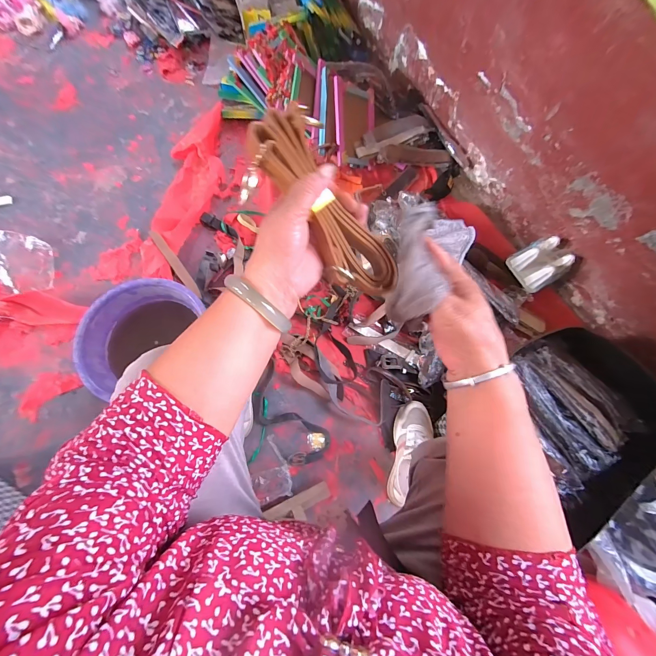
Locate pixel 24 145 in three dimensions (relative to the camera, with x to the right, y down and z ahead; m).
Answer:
(-0.924, -0.557, 0.932)

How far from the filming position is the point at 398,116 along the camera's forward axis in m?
1.033

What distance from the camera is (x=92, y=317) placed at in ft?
2.332

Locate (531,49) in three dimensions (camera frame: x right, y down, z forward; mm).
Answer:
(473, -647, 712)

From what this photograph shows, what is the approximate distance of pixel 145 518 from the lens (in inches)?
8.55

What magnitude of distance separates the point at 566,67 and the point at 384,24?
68.5 cm

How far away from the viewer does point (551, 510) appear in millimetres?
265

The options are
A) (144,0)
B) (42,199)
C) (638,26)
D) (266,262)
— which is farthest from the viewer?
(144,0)

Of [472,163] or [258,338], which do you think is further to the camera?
[472,163]

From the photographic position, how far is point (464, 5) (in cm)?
79.1

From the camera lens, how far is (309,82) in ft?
2.877

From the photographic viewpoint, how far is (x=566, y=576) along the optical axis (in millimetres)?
243

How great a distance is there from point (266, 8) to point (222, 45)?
0.657 feet

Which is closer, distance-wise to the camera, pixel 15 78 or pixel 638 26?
pixel 638 26

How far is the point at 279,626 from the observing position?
0.602 ft

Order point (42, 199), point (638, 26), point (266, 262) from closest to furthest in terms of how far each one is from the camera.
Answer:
point (266, 262) < point (638, 26) < point (42, 199)

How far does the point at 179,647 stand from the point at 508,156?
3.784 ft

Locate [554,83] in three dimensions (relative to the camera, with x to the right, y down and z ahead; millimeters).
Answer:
(523, -564, 706)

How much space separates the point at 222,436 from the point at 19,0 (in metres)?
1.704

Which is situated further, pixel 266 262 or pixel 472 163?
pixel 472 163

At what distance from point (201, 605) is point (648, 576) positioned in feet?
2.928

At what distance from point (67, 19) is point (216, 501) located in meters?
1.660

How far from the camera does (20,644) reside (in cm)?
12.8
